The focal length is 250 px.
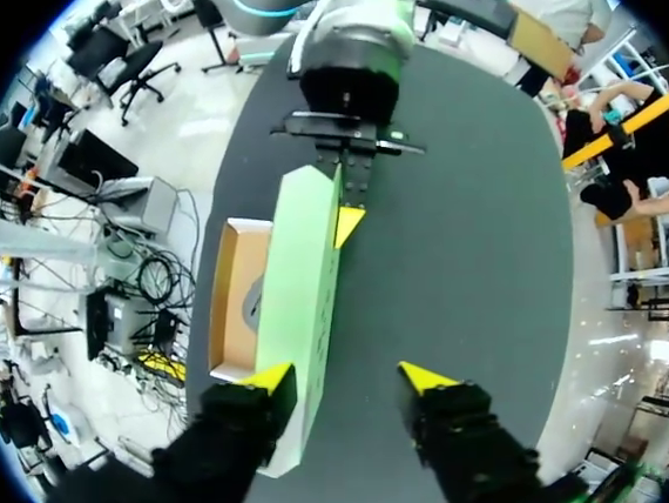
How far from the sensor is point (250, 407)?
72mm

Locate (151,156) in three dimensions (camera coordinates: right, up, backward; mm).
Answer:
(-1169, 632, -1171)

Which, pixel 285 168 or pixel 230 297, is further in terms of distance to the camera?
pixel 285 168

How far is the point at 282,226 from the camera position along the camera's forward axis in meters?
0.137

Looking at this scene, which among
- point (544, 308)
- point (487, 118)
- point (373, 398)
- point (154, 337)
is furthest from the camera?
point (154, 337)

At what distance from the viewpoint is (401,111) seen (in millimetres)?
370

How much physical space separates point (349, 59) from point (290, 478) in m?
0.504

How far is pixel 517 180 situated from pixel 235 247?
1.635 ft

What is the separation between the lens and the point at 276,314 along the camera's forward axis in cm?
13.4

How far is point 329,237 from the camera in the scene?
0.160 meters

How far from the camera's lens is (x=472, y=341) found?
0.307 metres

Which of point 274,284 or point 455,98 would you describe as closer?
point 274,284

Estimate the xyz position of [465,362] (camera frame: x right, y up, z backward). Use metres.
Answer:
(0.195, -0.162, -0.301)

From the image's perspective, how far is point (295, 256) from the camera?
5.42 inches

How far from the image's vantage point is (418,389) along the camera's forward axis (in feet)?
0.271

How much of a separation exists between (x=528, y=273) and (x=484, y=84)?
0.446 meters

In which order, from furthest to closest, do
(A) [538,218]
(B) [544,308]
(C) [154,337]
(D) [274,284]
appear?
(C) [154,337] > (A) [538,218] > (B) [544,308] > (D) [274,284]

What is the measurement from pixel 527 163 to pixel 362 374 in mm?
507

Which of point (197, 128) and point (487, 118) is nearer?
point (487, 118)

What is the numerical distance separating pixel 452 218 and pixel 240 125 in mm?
376

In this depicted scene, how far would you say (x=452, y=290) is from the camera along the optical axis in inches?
12.56

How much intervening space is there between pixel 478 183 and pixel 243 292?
0.400 meters

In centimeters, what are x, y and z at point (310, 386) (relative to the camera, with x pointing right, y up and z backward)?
(-1.7, -9.2, -15.1)
